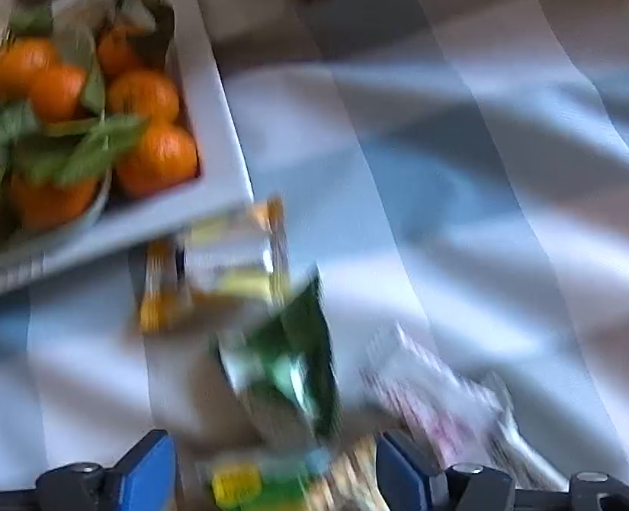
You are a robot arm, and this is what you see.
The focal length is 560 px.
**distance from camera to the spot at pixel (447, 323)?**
It's 23.6 cm away.

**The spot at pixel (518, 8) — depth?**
About 27.5 cm.

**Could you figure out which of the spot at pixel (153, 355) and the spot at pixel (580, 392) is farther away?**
It's the spot at pixel (153, 355).

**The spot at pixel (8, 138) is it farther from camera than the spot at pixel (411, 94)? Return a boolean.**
False

